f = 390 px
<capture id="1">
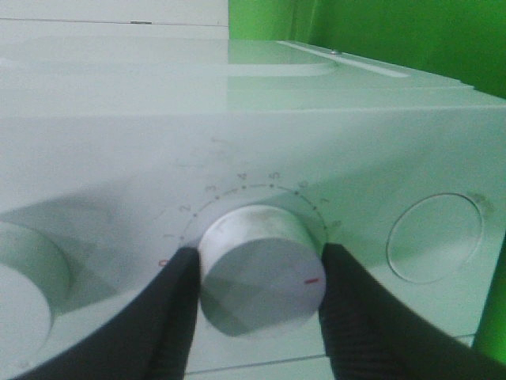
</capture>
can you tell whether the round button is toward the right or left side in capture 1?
Right
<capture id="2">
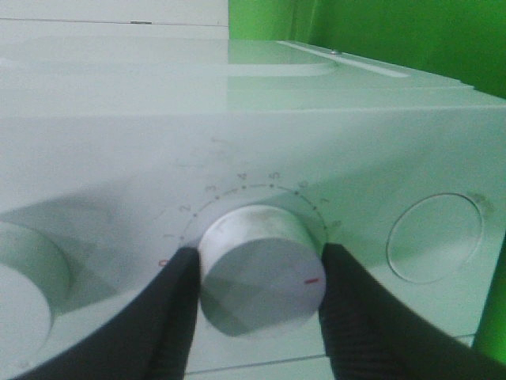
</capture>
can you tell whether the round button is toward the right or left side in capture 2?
Right
